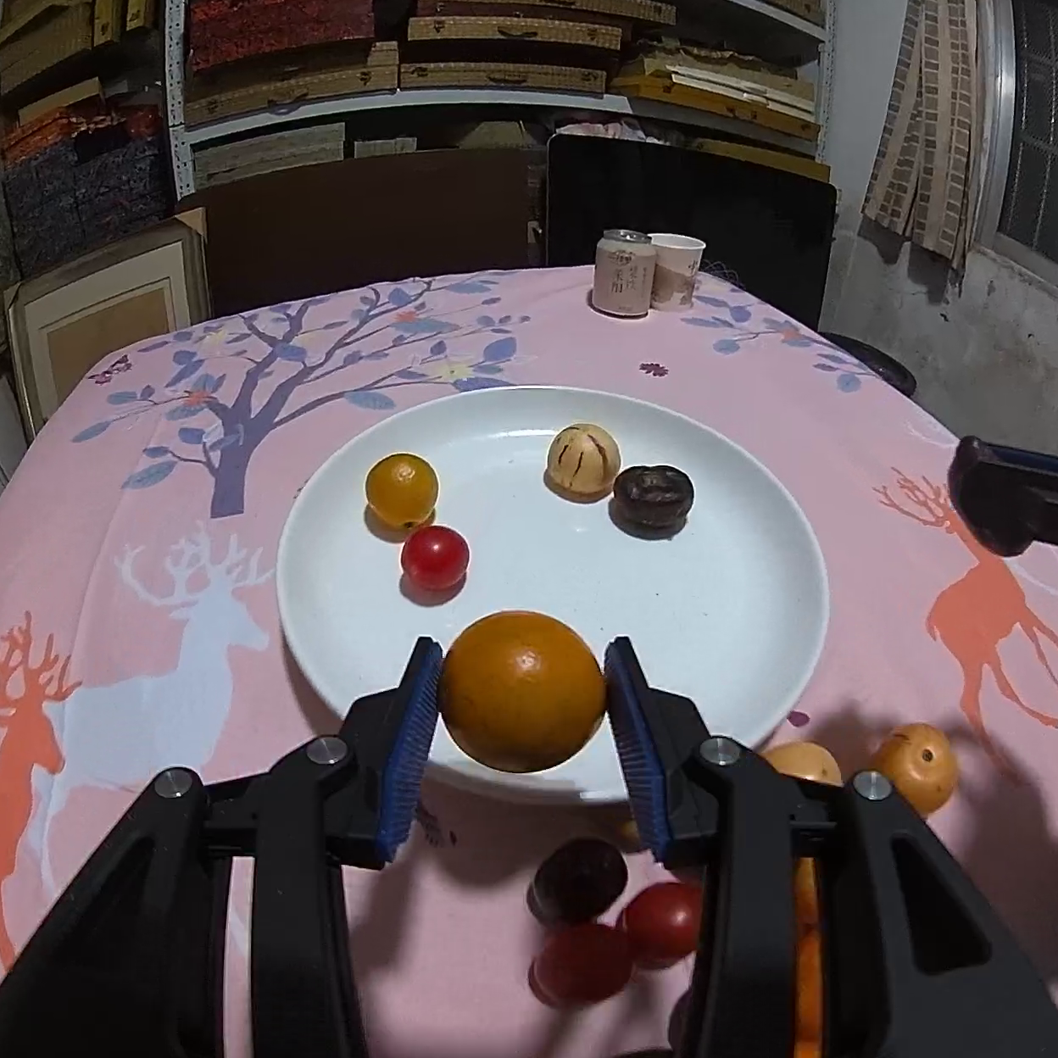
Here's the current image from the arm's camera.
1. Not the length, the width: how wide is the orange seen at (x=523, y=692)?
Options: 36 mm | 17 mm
36 mm
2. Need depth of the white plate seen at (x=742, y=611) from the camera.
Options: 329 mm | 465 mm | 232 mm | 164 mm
232 mm
